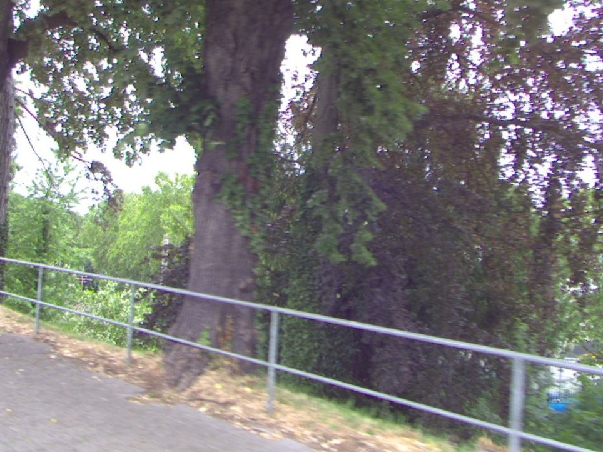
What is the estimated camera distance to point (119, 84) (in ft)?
19.2

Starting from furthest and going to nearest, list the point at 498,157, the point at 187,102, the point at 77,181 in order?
the point at 77,181
the point at 498,157
the point at 187,102

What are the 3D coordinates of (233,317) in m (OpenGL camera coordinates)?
(-0.66, -0.85, -5.87)

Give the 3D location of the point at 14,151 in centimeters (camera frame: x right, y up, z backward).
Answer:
(-982, 245, -2060)

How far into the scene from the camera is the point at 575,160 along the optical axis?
8.78 meters

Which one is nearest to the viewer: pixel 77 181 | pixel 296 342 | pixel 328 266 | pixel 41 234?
pixel 328 266

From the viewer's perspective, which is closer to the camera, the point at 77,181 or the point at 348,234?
the point at 348,234

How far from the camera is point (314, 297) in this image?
37.1ft

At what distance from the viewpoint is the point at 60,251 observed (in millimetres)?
32377

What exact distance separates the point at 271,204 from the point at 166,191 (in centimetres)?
7226

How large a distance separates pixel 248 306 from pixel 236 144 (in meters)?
1.60

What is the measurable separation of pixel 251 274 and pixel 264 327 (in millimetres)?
604

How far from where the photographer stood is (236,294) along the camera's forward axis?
5.93 m

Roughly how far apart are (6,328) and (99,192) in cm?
1303

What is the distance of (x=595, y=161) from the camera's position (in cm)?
892

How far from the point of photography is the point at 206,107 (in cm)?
592

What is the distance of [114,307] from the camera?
82.4ft

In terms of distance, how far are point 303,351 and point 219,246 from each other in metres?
5.61

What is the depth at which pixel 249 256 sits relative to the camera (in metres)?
6.06

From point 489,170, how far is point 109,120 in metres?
8.97

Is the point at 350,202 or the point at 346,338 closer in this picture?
the point at 350,202

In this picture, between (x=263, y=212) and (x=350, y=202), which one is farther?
(x=350, y=202)

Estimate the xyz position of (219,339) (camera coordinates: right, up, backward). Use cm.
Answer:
(-79, -104, -581)
